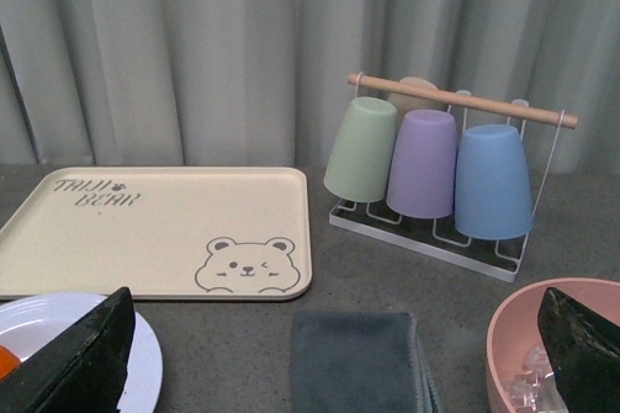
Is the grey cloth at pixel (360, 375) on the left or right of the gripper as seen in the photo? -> Right.
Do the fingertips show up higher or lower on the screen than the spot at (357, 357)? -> Higher.
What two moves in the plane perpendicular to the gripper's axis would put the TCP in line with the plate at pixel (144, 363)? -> Left: 5.0 inches, then down: 10.3 inches.
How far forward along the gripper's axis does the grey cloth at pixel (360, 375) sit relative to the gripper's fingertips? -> 8.5 inches.
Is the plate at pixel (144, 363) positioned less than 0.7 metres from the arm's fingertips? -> Yes.
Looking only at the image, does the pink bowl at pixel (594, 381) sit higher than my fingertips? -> No.
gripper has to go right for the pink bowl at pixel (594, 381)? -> Yes.
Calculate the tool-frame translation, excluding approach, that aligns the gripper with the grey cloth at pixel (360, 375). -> Right: 2.2 inches, then down: 11.3 inches.
